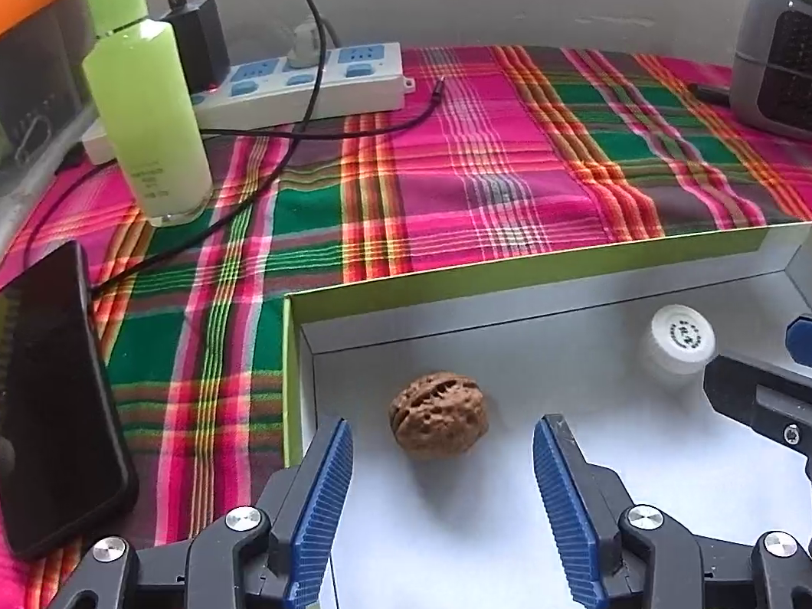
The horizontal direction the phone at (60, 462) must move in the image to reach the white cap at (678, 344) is right.
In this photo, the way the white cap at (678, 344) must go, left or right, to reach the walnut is left.
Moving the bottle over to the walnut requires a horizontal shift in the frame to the right.
